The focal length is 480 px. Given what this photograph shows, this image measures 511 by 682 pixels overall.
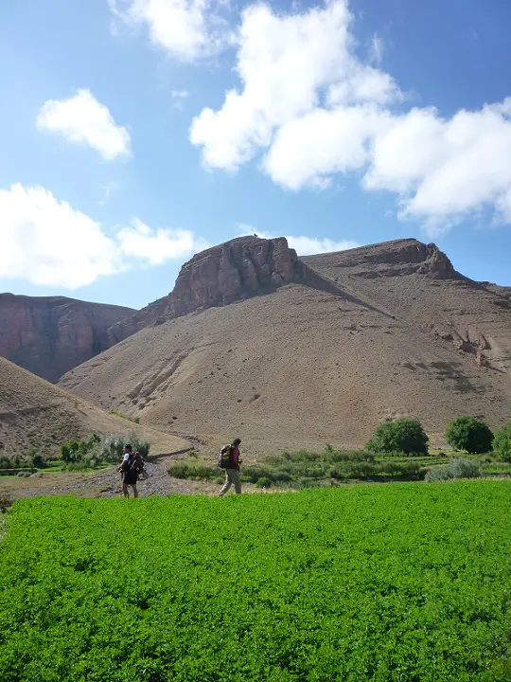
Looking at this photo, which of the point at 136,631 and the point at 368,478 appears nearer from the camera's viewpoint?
the point at 136,631

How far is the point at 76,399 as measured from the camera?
41.8m

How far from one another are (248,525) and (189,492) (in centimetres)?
1185

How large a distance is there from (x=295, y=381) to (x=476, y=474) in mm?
32677

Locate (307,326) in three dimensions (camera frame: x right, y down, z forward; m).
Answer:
(7.06, -2.01, 66.25)

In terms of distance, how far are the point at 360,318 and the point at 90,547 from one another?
62224mm

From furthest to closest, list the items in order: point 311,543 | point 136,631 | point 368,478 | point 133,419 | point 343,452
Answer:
1. point 133,419
2. point 343,452
3. point 368,478
4. point 311,543
5. point 136,631

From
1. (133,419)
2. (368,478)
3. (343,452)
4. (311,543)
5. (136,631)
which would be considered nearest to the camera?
(136,631)

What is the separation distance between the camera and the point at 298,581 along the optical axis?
6309 mm

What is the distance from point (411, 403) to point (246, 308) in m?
34.5

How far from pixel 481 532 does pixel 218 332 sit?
64978mm

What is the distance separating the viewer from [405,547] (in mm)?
7617

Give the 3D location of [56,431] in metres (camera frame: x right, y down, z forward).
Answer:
(-14.42, 6.54, 35.06)

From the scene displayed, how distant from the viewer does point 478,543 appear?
25.6 feet

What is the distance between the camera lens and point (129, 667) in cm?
461

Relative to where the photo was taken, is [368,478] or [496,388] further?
[496,388]

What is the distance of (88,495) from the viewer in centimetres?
1866

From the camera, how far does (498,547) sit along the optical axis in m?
7.66

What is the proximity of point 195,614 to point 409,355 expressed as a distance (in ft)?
183

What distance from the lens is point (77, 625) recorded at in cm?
521

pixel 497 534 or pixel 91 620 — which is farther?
pixel 497 534

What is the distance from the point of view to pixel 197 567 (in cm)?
673

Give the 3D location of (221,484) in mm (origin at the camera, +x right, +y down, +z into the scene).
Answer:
(-1559, 6652, 22469)
